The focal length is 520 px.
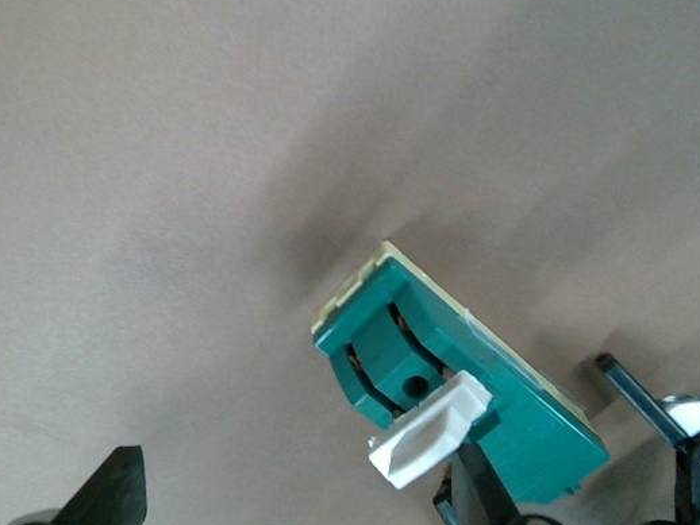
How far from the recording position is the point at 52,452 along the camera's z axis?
24.0 cm

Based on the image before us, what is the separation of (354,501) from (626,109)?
20.3 centimetres

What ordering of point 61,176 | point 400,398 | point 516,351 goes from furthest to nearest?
point 516,351 > point 61,176 > point 400,398

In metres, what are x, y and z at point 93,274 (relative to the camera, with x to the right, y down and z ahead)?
(-0.105, 0.005, 0.210)

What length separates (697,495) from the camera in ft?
0.624

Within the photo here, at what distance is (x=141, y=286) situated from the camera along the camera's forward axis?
0.693 ft

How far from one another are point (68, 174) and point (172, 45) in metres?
0.064

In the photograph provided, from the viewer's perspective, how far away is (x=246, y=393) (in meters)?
0.228

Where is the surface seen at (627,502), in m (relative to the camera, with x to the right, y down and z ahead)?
(0.131, 0.114, 0.249)

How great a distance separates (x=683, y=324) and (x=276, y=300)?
167 millimetres

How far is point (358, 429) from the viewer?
0.767 ft

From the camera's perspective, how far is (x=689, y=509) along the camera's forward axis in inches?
7.56

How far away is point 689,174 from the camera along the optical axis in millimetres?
197

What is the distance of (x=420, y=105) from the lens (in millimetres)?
188

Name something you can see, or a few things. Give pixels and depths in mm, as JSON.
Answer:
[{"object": "white lever", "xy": [431, 429], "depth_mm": 152}]

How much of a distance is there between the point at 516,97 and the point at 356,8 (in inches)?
2.54

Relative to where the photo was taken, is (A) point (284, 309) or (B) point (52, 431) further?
(B) point (52, 431)
